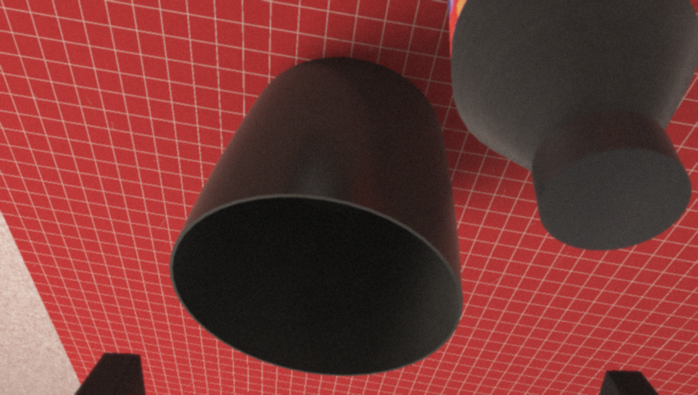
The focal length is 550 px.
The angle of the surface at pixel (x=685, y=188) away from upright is 90 degrees.
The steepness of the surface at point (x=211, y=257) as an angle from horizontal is 87 degrees.
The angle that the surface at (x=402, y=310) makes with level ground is 87 degrees.
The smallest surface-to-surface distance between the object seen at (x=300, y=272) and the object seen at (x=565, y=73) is 5 centimeters.
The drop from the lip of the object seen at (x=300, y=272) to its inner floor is 11 centimeters.
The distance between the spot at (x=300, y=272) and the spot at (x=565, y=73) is 24 centimeters.
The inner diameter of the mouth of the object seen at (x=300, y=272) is 13 centimeters.
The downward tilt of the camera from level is 46 degrees.
